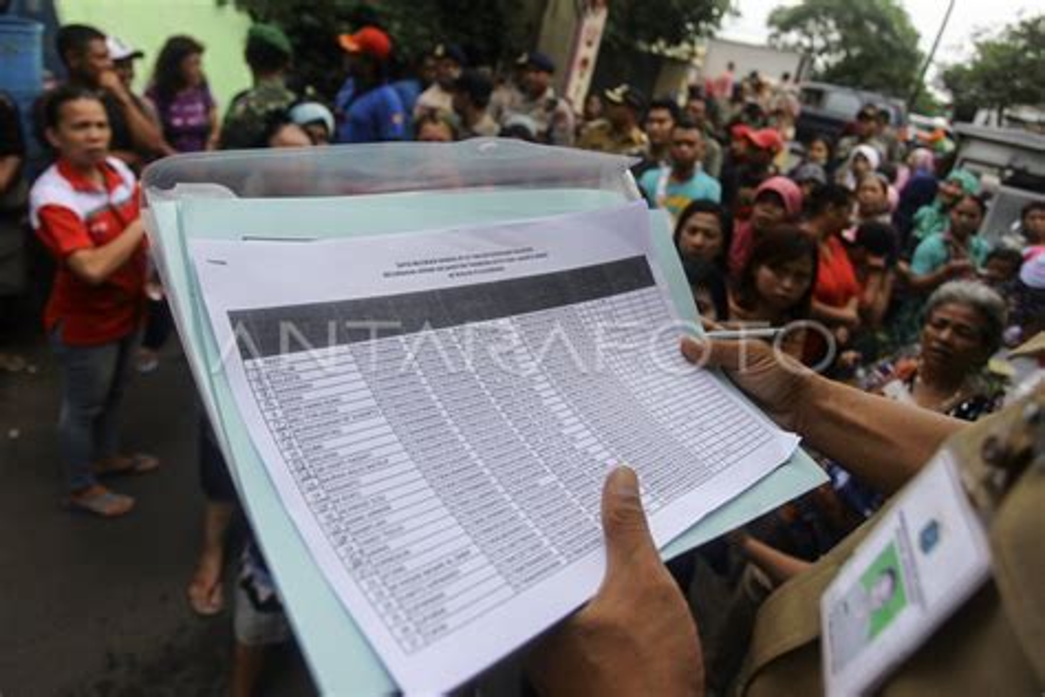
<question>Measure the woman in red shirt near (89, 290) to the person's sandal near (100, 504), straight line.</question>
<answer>The estimated distance from the person's sandal near (100, 504) to the woman in red shirt near (89, 290) is 2.5 ft.</answer>
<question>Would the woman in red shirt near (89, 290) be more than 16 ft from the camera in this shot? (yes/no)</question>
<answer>No.</answer>
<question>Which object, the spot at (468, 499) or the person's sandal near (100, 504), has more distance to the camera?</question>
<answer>Between the spot at (468, 499) and the person's sandal near (100, 504), the one lying at greater depth is the person's sandal near (100, 504).</answer>
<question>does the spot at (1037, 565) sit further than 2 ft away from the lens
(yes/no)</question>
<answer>Yes.</answer>
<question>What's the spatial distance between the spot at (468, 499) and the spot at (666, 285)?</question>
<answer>The actual distance between the spot at (468, 499) and the spot at (666, 285) is close to 2.0 ft.</answer>
